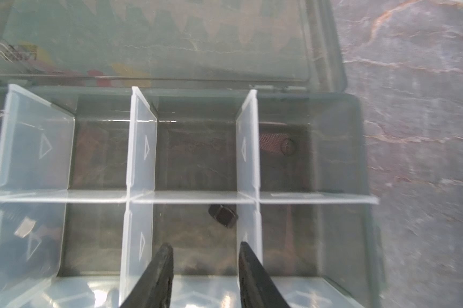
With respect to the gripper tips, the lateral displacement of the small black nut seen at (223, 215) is 0.016 metres right.
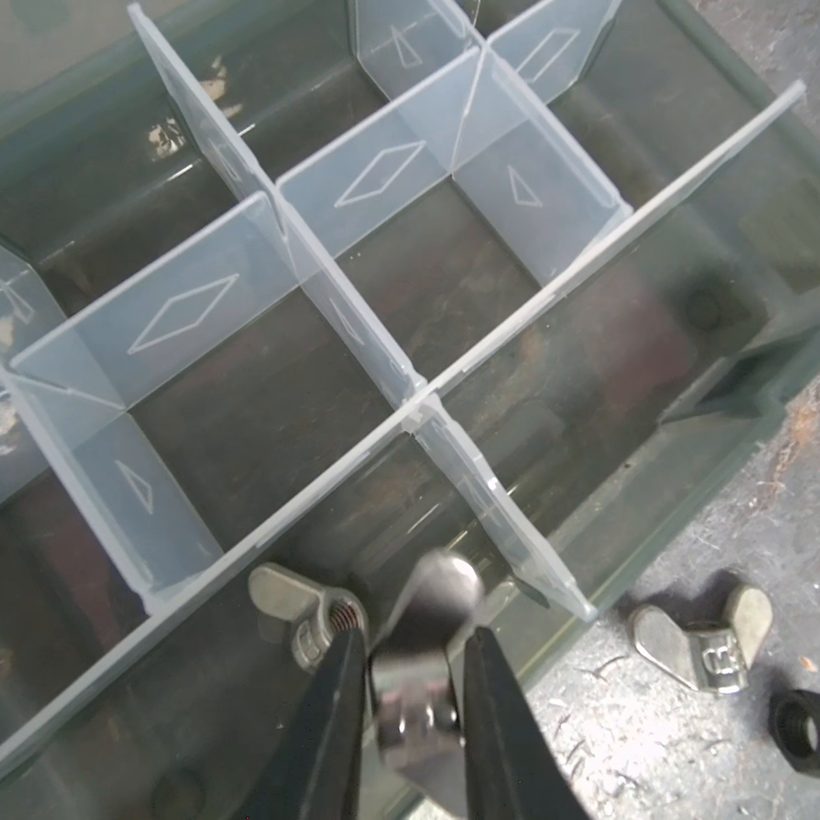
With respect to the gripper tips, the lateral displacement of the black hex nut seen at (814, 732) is 0.128 metres right.
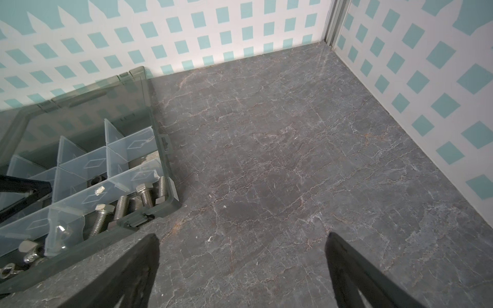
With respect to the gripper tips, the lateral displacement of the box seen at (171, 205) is 0.097 metres left.
